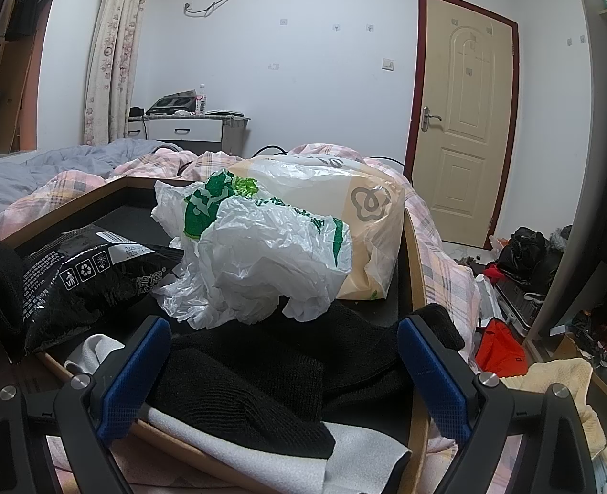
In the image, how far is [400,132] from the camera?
1886mm

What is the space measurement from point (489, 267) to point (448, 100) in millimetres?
1309

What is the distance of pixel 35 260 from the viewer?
118mm

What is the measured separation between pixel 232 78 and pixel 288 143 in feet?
2.13

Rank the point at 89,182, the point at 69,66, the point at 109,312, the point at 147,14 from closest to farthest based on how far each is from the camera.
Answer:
1. the point at 109,312
2. the point at 89,182
3. the point at 69,66
4. the point at 147,14

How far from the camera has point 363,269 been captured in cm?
17.1

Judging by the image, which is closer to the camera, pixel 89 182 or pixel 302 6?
pixel 89 182

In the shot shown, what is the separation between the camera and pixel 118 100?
142.2 cm

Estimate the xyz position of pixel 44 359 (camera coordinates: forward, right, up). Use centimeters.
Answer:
(10.2, -13.8, -6.4)

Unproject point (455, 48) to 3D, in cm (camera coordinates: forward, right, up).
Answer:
(154.6, 114.7, 140.9)

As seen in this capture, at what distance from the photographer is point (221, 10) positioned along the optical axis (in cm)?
158.7

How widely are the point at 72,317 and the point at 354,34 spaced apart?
2.19 meters

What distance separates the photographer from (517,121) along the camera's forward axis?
1692 millimetres

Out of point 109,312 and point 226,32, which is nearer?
point 109,312

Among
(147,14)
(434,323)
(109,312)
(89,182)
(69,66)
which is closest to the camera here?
(434,323)

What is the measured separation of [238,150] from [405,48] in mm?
1431

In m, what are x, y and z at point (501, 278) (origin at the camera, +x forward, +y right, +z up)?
(1.037, 0.850, -0.142)

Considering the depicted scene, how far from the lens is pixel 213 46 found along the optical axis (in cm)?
171.9

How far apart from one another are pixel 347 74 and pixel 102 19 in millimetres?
1685

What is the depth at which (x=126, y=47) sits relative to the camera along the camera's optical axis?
130.0cm

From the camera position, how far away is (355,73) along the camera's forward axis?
5.743ft

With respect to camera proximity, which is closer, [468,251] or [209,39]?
[209,39]

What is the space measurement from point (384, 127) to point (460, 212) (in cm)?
89.2
